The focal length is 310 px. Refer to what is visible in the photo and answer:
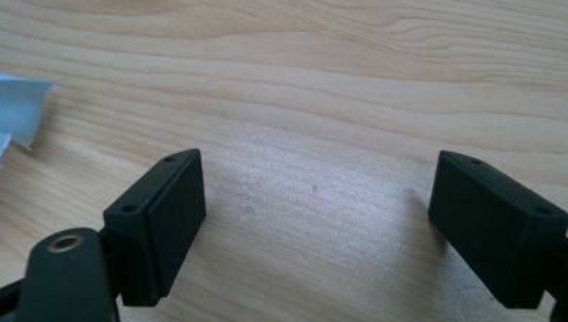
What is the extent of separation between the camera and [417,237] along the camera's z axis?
9.6 cm

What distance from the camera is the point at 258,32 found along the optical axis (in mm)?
140

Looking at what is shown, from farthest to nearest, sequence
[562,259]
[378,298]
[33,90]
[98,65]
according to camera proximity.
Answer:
1. [98,65]
2. [33,90]
3. [378,298]
4. [562,259]

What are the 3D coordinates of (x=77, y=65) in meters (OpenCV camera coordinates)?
(-0.087, -0.040, 0.133)

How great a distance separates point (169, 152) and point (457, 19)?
14.0cm

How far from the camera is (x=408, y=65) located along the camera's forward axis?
0.13m

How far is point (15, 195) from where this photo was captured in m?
0.11

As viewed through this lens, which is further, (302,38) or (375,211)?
(302,38)

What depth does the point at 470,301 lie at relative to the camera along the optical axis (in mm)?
87

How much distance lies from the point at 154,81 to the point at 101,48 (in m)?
0.03

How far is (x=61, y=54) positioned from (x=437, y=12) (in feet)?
0.56

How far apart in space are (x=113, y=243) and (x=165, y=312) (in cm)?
4.2

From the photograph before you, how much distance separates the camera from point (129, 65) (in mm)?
132

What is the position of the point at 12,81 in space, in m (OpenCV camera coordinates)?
(-0.087, -0.026, 0.102)

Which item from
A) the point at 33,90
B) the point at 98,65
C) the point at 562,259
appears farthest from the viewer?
the point at 98,65

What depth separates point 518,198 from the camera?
6.5 cm

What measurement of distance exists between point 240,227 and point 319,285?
0.03 m

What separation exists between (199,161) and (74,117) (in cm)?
6.9

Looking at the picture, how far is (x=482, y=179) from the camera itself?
72 mm

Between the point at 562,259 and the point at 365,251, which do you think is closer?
the point at 562,259

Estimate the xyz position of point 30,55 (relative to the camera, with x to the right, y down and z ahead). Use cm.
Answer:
(-10.9, -4.5, 13.6)

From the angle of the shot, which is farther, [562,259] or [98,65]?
[98,65]

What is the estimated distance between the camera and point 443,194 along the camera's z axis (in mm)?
84
